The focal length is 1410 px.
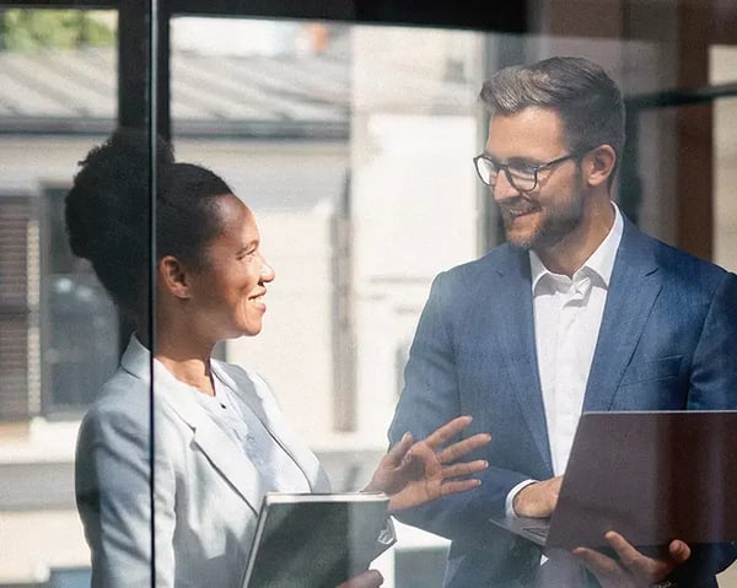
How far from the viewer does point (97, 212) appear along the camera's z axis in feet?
10.3

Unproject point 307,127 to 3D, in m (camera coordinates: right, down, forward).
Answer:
(-0.14, -0.37, 3.13)

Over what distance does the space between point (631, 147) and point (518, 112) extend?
0.27m

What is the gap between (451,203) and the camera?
3.14 metres

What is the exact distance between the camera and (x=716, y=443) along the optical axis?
332cm

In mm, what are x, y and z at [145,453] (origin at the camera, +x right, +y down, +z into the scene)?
(-498, 356, 3137)

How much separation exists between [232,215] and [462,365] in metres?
0.62

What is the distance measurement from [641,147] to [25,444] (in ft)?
5.09

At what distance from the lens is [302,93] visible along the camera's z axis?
3127 mm

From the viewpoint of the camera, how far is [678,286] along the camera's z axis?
327 cm

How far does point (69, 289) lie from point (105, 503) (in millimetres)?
487

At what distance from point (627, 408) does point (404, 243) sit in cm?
65

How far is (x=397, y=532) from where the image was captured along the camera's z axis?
126 inches

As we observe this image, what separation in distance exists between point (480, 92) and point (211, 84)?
60 centimetres

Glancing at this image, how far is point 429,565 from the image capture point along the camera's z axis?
10.6 ft

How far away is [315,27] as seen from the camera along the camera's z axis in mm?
3137

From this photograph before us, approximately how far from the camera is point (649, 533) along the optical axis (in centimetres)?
331

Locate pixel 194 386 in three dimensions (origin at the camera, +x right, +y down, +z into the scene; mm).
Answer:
(-390, 207, 3150)
